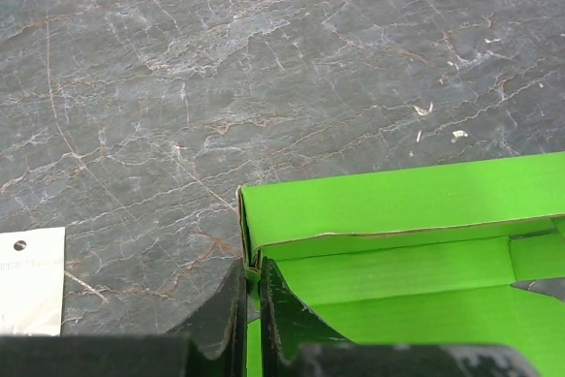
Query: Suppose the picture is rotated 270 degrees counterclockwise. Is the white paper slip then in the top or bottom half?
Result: Top.
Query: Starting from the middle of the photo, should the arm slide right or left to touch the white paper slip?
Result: Left.
